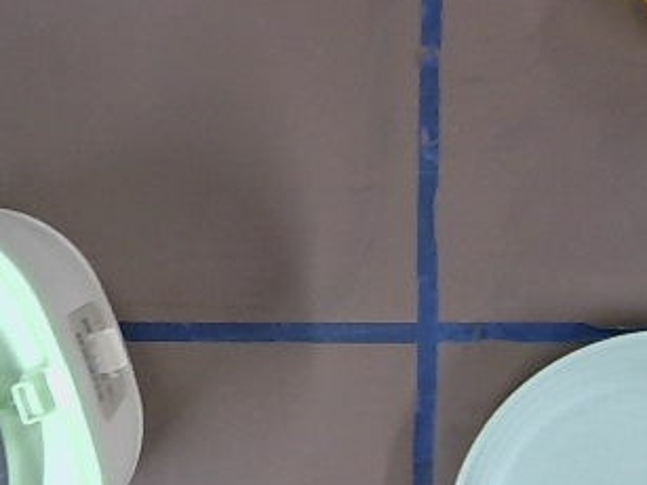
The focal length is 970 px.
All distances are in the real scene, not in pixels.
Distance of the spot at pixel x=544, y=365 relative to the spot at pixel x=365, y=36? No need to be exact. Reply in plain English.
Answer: The straight-line distance between the spot at pixel x=365, y=36 and the spot at pixel x=544, y=365 is 7 inches.
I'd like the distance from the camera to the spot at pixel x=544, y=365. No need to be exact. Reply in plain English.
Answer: The spot at pixel x=544, y=365 has a depth from the camera of 19 inches.
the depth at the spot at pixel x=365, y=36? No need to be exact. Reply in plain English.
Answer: The image puts the spot at pixel x=365, y=36 at a depth of 19 inches.
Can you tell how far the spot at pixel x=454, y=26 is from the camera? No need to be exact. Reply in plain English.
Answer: The spot at pixel x=454, y=26 sits 19 inches from the camera.
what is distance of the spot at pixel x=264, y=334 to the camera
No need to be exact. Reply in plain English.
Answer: From the viewpoint of this photo, the spot at pixel x=264, y=334 is 19 inches away.
